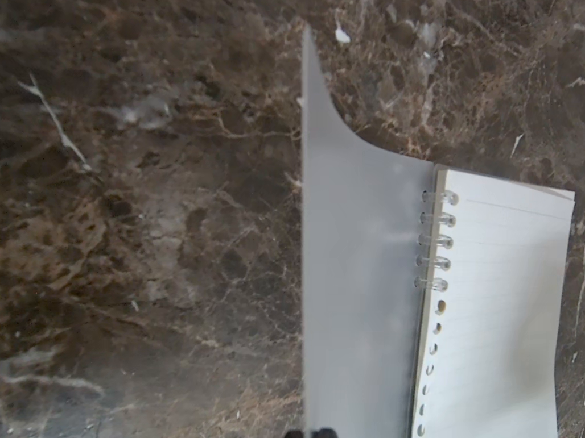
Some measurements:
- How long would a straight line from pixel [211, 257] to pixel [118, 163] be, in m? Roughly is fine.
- 0.04 m
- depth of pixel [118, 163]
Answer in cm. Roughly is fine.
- 11 cm
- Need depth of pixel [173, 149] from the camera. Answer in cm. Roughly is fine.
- 12 cm
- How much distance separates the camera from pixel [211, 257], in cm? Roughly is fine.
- 13 cm
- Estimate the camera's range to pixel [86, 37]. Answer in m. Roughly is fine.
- 0.11 m
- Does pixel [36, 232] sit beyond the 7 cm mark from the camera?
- Yes
